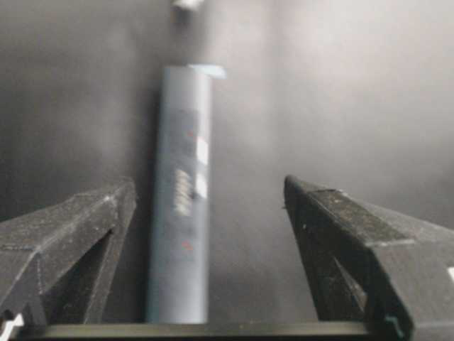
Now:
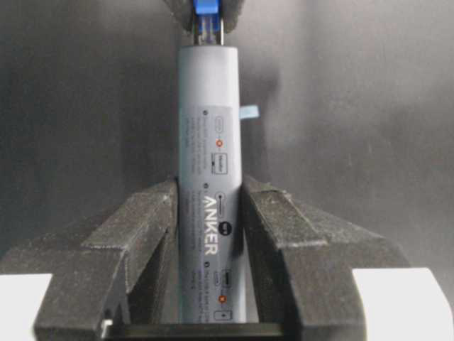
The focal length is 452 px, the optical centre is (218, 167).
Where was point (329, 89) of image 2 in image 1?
[292, 53]
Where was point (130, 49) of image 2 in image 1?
out of view
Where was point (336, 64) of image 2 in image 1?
[298, 37]
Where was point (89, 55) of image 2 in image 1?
out of view
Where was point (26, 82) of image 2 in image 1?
out of view
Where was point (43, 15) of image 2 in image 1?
out of view
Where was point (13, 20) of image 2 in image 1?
out of view
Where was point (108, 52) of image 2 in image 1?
out of view
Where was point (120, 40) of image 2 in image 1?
out of view
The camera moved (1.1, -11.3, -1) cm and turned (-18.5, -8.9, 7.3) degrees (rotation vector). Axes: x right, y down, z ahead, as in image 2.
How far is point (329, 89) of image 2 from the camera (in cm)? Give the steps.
In image 1: (292, 53)
Lens distortion: small
Corrected for the turn = (292, 53) rotated by (18.5, 8.9, -7.3) degrees = (356, -147)
Parallax in y = -147 - 89 = -236 px
Pixels from centre = -147 - 167 = -314 px
Depth = (focal length · move down - pixels from centre · move ahead) / parallax = (452 · (-11.3) - (-314) · (-1)) / (-236) = (-5107.6 - 314) / (-236) = -5421.6 / (-236) = 23.0 cm
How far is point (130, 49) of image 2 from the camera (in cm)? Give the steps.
In image 1: out of view, so can't triangulate
Depth by eye ≈ 22.4 cm
